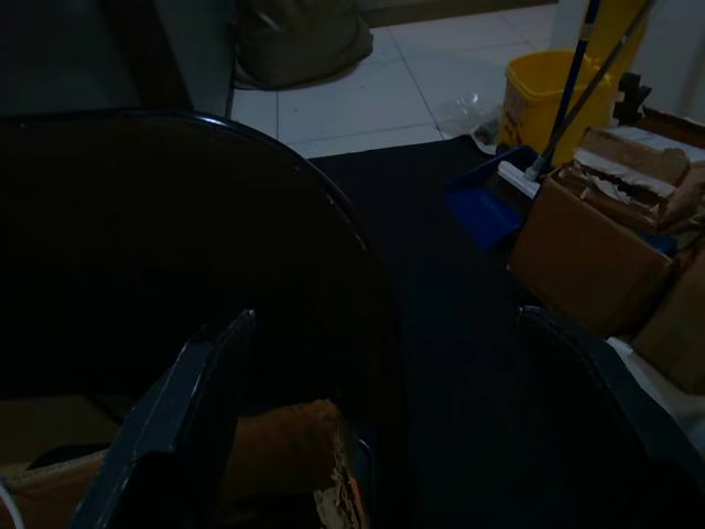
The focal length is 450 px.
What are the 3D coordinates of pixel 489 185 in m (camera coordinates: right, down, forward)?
(0.374, -0.202, 1.251)

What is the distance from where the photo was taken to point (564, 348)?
0.290 feet

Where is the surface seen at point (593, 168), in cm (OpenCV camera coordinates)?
(40.9, -15.5, 77.1)

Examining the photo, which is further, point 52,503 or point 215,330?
point 52,503

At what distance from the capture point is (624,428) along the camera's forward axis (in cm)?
7.1

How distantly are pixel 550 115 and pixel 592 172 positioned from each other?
15.63 inches

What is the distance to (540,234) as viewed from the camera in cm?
88.2

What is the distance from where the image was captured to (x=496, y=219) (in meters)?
1.171

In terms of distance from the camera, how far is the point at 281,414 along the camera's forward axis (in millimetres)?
286

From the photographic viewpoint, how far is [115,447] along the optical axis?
0.215ft

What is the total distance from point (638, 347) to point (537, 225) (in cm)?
27.8

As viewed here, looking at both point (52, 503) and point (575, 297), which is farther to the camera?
point (575, 297)

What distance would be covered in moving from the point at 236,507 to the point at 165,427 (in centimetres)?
31.4

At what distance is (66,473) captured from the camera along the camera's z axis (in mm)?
261

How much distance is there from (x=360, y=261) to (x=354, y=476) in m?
0.125

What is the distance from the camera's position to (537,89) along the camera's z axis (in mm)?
1221

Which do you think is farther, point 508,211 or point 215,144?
point 508,211

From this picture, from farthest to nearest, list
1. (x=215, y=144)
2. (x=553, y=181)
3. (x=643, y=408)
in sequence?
(x=553, y=181), (x=215, y=144), (x=643, y=408)

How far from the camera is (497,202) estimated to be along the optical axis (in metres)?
1.216

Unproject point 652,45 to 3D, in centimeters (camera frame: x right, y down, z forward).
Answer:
(62.9, -45.0, 95.0)

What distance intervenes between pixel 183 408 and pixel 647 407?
7.4 centimetres

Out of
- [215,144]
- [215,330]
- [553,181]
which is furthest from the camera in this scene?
[553,181]

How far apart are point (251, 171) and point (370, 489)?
0.207 metres
